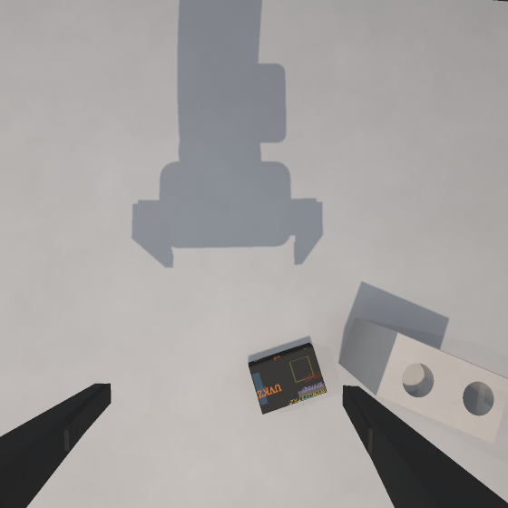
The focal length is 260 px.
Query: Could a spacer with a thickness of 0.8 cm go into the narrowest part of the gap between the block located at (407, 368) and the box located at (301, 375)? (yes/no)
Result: yes
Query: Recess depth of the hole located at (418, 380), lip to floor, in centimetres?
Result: about 0.8 cm
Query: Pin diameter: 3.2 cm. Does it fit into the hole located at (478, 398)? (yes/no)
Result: no
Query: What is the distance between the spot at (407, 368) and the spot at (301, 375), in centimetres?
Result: about 7.0 cm
